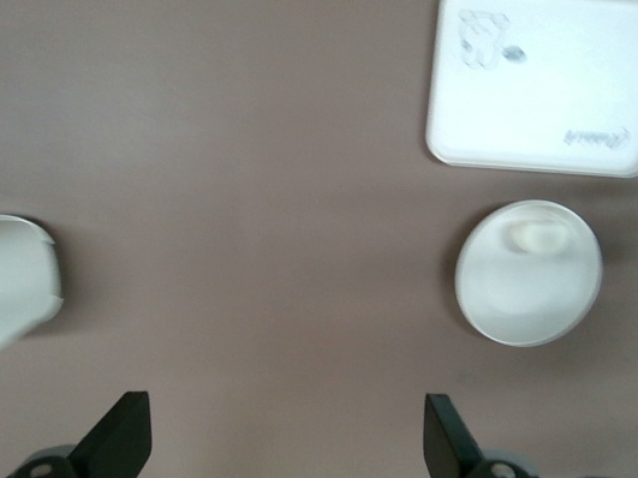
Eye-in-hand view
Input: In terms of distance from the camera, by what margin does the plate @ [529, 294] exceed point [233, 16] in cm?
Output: 9.7 cm
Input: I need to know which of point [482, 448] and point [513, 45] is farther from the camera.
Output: point [482, 448]
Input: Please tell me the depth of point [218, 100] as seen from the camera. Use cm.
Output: 56.3 cm
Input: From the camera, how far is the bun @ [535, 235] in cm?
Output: 62.6 cm
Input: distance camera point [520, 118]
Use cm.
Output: 59.9 cm
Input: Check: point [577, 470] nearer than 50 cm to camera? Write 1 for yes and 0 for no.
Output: 0
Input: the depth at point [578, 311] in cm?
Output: 64.6 cm
